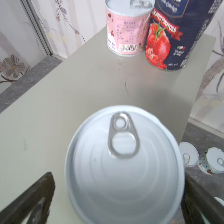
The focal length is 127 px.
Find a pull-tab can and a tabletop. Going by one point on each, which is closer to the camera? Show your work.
Pull-tab can: pixel (124, 164), depth ~ 8.0 cm
Tabletop: pixel (66, 87), depth ~ 18.7 cm
Compare the depths: 8.0 < 18.7
Closer: pull-tab can
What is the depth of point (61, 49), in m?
0.722
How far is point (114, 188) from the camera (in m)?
0.074
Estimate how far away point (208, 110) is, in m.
0.520
